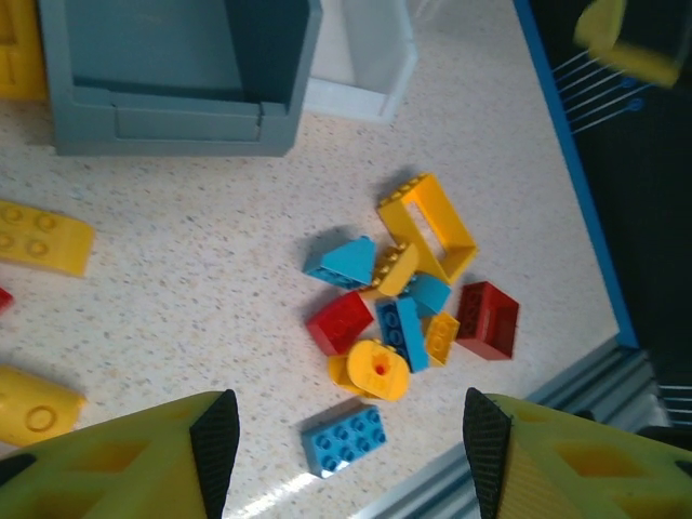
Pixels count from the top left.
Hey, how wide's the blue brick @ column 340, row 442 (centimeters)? 3.3
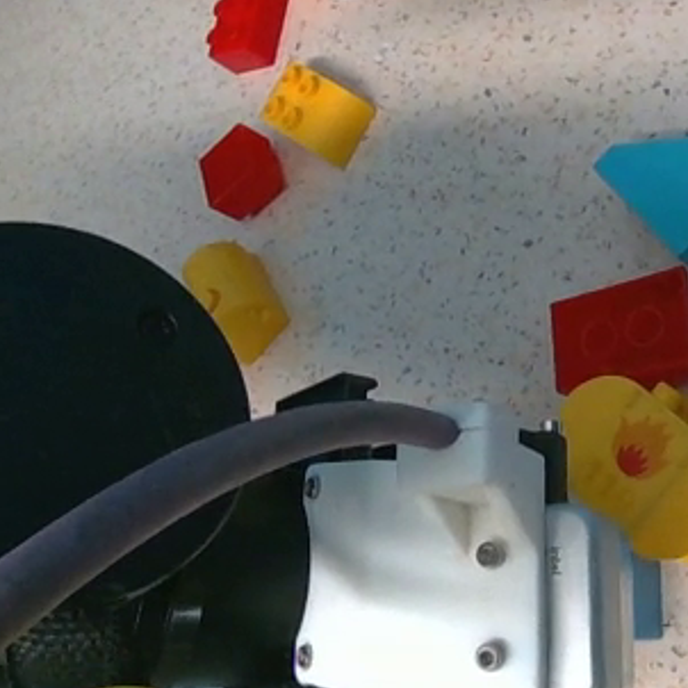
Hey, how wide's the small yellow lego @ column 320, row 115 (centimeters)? 3.0
